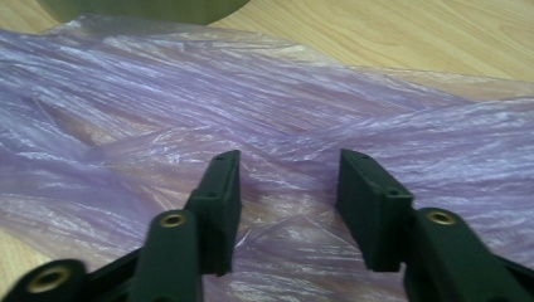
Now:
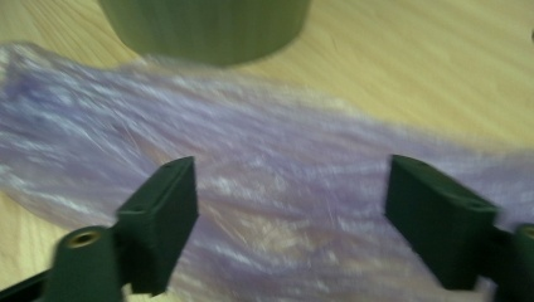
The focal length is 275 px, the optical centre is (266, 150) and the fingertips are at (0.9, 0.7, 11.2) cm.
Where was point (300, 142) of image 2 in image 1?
[260, 102]
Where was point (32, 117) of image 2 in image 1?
out of view
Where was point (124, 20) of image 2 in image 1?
out of view
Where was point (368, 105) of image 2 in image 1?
[340, 54]
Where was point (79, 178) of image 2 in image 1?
out of view
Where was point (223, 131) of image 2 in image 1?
[169, 96]
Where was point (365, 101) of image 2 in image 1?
[337, 50]
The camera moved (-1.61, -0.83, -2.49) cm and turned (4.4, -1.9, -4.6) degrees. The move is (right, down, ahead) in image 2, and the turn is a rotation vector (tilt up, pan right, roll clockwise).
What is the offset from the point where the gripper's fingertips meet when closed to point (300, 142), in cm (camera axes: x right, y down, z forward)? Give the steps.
In image 1: (260, 102)
Lens distortion: small
With the camera's turn undone = (260, 102) rotated by (-4.4, 1.9, 4.6) degrees = (272, 124)
Parallax in x = 272 - 300 = -28 px
Pixels from centre = 272 - 266 = 6 px
Depth = (focal length * move right - pixels from centre * move ahead) / parallax = (275 * (-1.61) - 6 * (-2.49)) / (-28) = (-442.75 - (-14.94)) / (-28) = -427.81 / (-28) = 15.3 cm
Right of the camera = (x - centre x) * depth / focal length = (300 - 266) * 15.3 / 275 = 1.9 cm
Down from the camera = (y - centre y) * depth / focal length = (142 - 150) * 15.3 / 275 = -0.4 cm
Offset = (right, down, depth) - fingertips = (1.9, -0.4, 15.3) - (0.9, 0.7, 11.2) = (1.0, -1.1, 4.1) cm
Would the fingertips close on that exact spot? no
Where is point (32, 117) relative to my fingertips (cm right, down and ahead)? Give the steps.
In image 1: out of view, so can't triangulate
Depth by eye ~ 16.1 cm
Right of the camera ~ -13.9 cm
Down from the camera ~ -2.0 cm
Offset = (right, down, depth) - fingertips = (-13.9, -2.0, 16.1) - (0.9, 0.7, 11.2) = (-14.8, -2.7, 4.9) cm
Would the fingertips close on that exact spot? no
